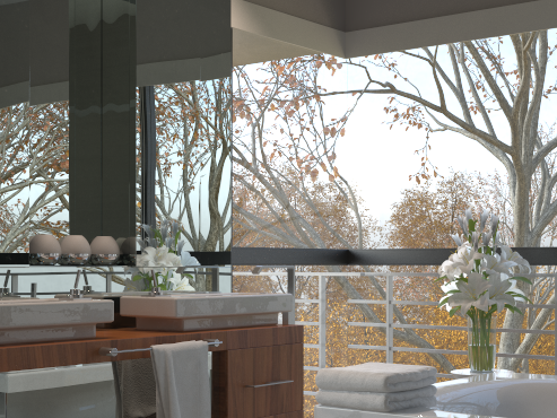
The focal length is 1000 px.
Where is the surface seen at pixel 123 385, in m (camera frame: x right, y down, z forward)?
(-0.60, 0.69, 3.98)

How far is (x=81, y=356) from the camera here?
3783mm

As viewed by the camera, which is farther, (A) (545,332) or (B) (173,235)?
(A) (545,332)

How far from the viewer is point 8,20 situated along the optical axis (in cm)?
415

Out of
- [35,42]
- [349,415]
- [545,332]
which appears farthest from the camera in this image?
[545,332]

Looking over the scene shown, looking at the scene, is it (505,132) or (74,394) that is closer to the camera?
(74,394)

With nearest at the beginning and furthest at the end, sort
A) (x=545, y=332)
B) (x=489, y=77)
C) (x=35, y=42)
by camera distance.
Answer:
(x=35, y=42) < (x=545, y=332) < (x=489, y=77)

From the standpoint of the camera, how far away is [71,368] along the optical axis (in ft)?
12.5

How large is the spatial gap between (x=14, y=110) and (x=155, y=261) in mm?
943

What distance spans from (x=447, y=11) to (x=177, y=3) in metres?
1.49

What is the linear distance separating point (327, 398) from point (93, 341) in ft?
3.14

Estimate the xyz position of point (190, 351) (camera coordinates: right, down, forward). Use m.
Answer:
(-0.35, 0.57, 4.07)

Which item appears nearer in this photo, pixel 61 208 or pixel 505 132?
pixel 61 208

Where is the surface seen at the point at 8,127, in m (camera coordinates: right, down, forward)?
(-1.05, -0.32, 4.13)

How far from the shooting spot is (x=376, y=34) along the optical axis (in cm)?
569

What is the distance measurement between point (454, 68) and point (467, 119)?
1.44m

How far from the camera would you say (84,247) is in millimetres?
4424

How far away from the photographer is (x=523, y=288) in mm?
17638

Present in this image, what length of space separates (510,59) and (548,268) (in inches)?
1427

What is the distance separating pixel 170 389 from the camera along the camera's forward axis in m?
3.95

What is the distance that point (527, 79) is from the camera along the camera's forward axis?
50.5 ft

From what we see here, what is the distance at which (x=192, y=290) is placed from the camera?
4850mm

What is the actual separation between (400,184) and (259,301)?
12.1 feet
